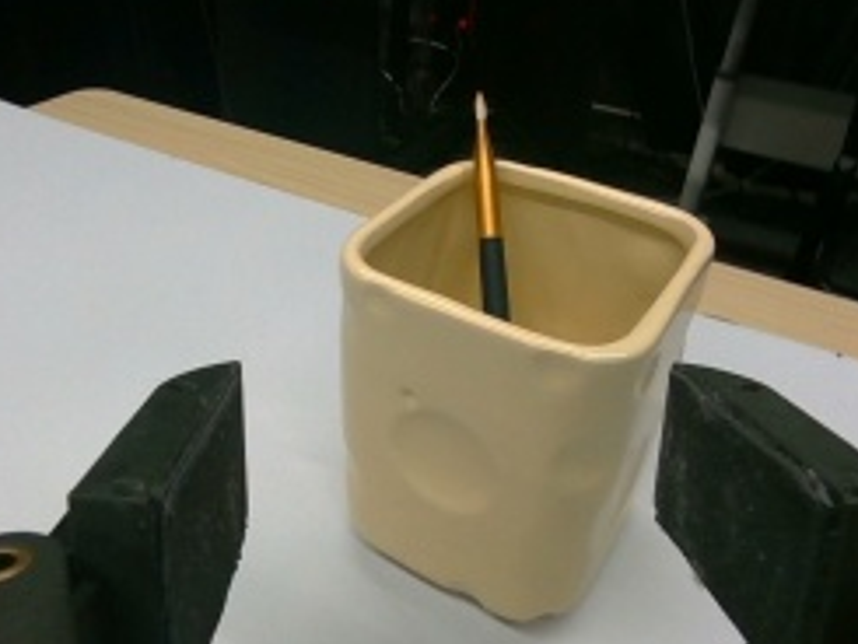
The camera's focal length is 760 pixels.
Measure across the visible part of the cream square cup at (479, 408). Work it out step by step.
Physical size ≈ 12.8 cm
Edge pixels: (429, 577), (551, 172)
Size in pixels = √((551 − 429)² + (577 − 172)²) = 423 px
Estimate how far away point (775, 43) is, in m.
1.431
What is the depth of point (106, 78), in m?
1.524
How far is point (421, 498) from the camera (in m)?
0.215
